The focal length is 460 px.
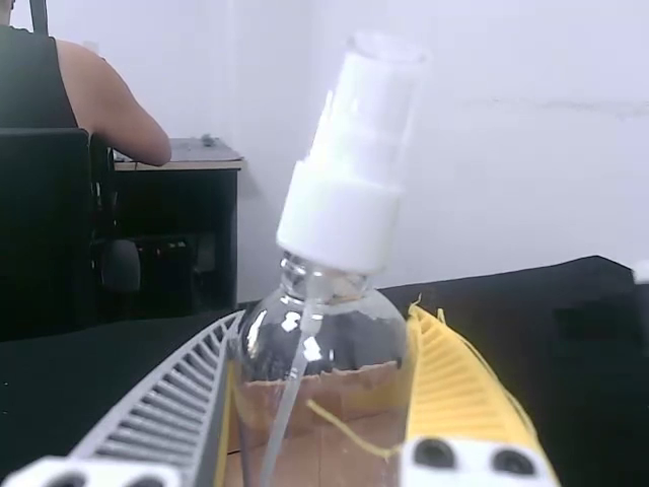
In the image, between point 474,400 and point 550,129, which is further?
point 550,129

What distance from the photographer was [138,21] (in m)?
1.835

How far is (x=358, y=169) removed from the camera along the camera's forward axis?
9.9cm

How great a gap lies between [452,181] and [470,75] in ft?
0.761

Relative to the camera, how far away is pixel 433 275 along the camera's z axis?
1164 millimetres

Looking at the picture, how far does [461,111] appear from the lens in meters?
1.040

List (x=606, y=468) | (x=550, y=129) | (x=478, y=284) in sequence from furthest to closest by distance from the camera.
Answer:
(x=550, y=129) → (x=478, y=284) → (x=606, y=468)

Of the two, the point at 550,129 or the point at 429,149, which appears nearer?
the point at 550,129

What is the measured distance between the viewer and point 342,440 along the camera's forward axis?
10.5 cm

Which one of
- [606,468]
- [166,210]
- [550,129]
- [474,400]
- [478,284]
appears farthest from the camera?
[166,210]

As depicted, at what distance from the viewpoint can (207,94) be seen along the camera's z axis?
1.995 metres

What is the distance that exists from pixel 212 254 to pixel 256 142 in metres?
0.499

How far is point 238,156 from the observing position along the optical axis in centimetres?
185.6

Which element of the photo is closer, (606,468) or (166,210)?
(606,468)

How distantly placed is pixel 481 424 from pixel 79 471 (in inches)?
2.77

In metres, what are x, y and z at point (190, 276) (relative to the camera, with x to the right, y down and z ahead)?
(-0.480, 0.150, 1.805)

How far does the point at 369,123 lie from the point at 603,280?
0.678 metres

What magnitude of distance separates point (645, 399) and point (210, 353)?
446 mm

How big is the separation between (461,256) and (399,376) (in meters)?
1.004

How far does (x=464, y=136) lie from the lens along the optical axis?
1.035 metres

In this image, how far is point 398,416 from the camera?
4.26 inches

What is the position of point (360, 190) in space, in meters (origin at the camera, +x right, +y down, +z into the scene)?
(0.010, -0.010, 0.099)

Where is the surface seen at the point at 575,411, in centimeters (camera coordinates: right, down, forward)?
(21.7, 14.3, 38.2)
